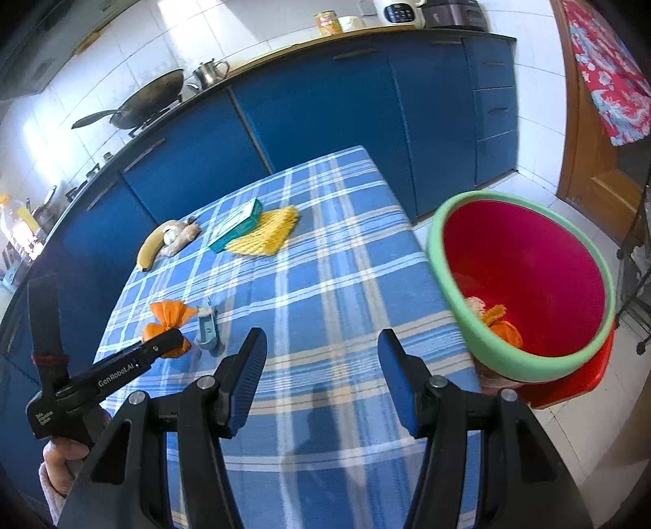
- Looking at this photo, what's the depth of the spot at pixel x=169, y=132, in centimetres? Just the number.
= 49.4
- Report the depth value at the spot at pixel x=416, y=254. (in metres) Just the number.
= 0.226
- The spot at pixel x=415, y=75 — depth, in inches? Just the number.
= 23.3
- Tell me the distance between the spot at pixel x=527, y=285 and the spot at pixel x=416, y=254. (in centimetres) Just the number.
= 26.0
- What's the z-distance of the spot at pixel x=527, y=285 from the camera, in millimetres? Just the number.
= 306
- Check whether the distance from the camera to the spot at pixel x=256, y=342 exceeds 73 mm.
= Yes
